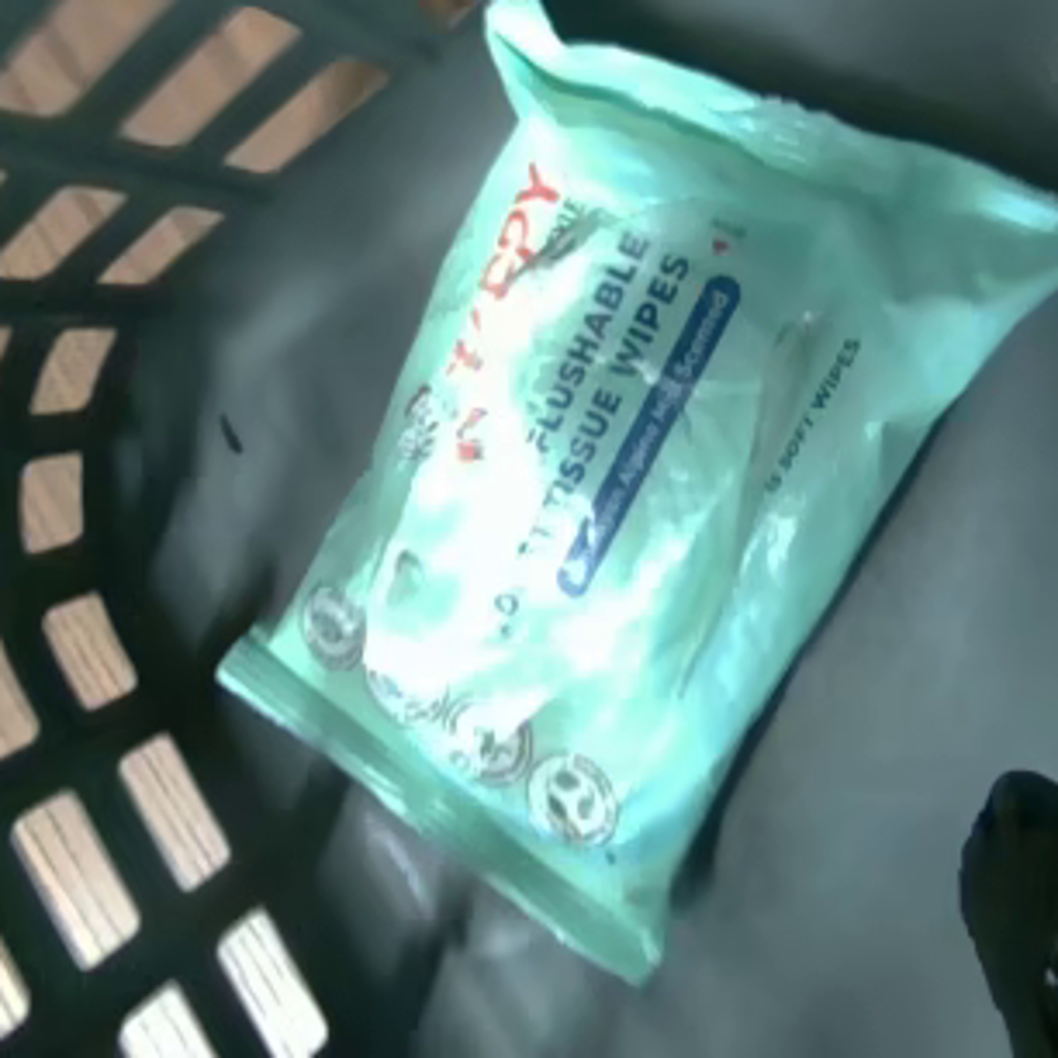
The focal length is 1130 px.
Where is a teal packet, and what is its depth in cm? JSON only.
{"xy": [738, 285], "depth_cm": 13.9}
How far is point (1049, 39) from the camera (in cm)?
14.6
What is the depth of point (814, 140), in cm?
13.9
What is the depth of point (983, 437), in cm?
15.6
